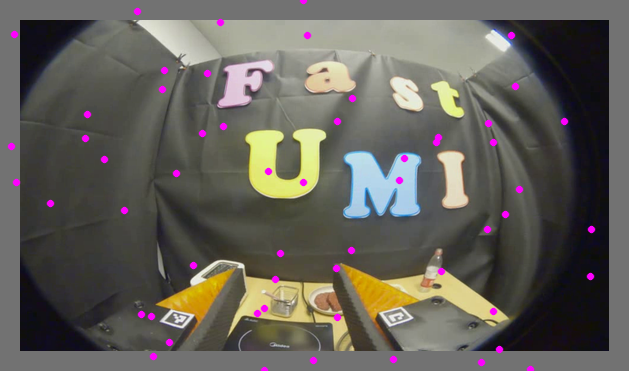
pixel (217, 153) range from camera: 794 millimeters
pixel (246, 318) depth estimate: 446 millimeters
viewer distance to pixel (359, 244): 817 millimeters
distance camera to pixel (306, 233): 813 millimeters
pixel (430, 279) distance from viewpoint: 592 millimeters
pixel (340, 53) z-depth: 889 millimeters
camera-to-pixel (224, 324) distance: 77 millimeters
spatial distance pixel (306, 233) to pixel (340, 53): 1170 millimeters
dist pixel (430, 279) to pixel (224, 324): 828 millimeters
